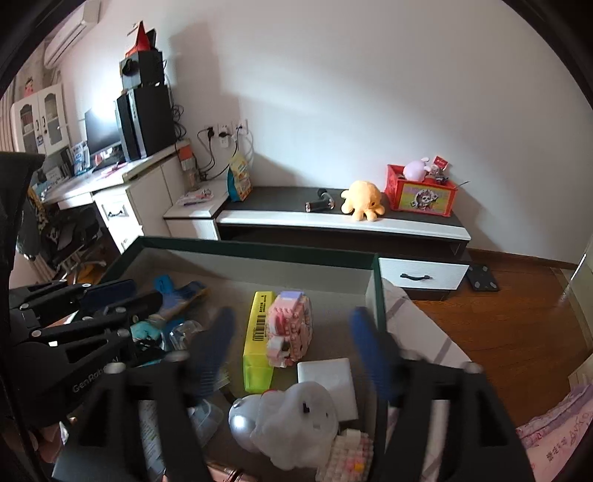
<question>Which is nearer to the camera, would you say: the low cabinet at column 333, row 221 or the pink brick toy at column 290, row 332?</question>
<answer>The pink brick toy, it seems.</answer>
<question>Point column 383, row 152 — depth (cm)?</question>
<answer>Somewhere near 101.1 centimeters.</answer>
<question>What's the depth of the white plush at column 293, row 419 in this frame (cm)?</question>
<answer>It's roughly 8.8 centimeters from the lens.</answer>
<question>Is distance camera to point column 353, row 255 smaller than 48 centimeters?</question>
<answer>yes</answer>
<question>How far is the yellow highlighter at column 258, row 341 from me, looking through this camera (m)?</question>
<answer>0.175 meters or so.</answer>
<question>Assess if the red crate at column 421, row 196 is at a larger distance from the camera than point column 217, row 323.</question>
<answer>yes</answer>
